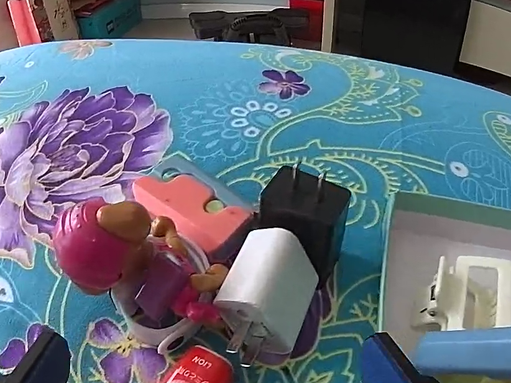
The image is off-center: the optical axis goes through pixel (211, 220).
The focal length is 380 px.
[request] Assuming the axes x right, y up, z forward, what is the location of the pink-haired doll in inches relative to the camera?
[reply] (-1.4, -0.5, 5.7)
[request] Find the blue-and-orange stapler in the camera frame (x right, y up, z forward) and report its coordinates in inches.
[reply] (3.8, -1.8, 3.8)
[request] What are the camera-frame x, y, z coordinates of the cream clip, in inches? The axes are x right, y up, z forward.
[reply] (4.8, -1.2, 5.9)
